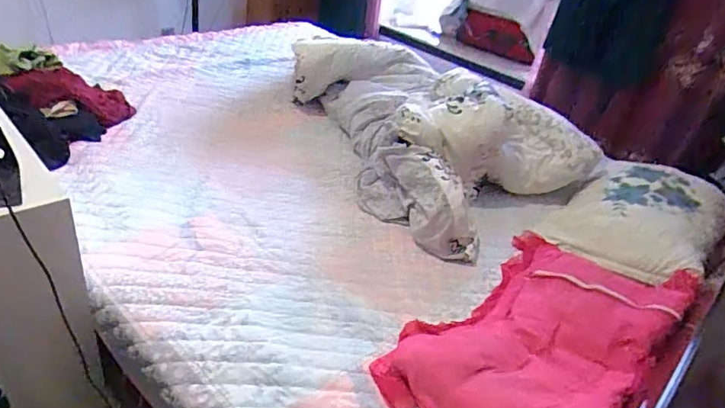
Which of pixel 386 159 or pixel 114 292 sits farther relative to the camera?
pixel 386 159

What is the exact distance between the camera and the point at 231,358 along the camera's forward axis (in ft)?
3.02

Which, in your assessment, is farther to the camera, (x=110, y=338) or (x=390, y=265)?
(x=390, y=265)

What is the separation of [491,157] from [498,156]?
0.02m

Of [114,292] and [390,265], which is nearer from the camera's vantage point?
[114,292]

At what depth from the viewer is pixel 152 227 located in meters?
1.21

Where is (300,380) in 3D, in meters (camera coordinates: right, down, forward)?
(-0.114, 0.323, 0.906)

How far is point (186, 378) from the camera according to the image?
2.901 feet

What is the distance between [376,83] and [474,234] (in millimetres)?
810

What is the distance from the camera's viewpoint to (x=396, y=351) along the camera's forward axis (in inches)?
38.83

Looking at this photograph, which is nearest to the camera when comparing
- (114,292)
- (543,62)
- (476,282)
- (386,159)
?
(114,292)

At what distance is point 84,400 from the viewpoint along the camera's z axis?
3.654 feet

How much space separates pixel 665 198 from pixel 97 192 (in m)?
1.52

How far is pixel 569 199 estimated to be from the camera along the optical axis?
1588 mm

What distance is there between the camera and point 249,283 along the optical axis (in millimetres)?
1107

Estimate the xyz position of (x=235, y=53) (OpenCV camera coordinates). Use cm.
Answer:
(-53.5, -62.9, 208.8)

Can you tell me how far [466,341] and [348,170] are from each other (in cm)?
78.4

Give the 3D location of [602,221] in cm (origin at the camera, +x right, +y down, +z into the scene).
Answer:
(65.5, 4.8, 141.6)

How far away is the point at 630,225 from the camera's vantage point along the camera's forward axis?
4.506 feet

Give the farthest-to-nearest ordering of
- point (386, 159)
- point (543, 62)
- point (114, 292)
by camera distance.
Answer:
point (543, 62) > point (386, 159) > point (114, 292)

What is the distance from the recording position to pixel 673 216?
4.430 feet

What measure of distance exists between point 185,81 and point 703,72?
201.2cm

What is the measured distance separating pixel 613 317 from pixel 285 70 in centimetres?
163.5
